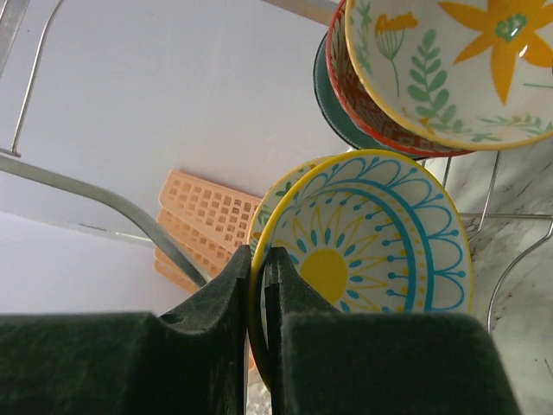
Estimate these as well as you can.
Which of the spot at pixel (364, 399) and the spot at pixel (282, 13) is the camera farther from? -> the spot at pixel (282, 13)
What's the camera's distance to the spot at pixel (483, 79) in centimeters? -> 20.6cm
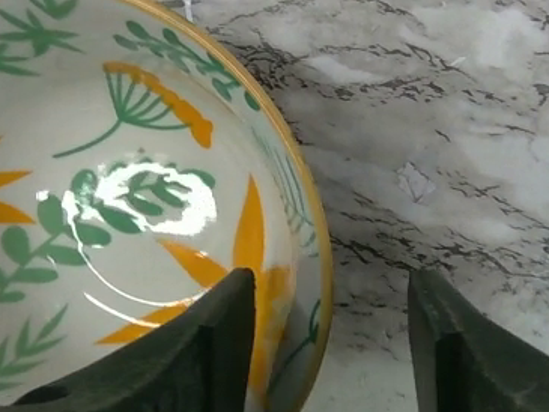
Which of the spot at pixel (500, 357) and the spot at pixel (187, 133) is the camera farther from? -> the spot at pixel (187, 133)
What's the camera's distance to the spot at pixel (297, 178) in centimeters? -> 11.8cm
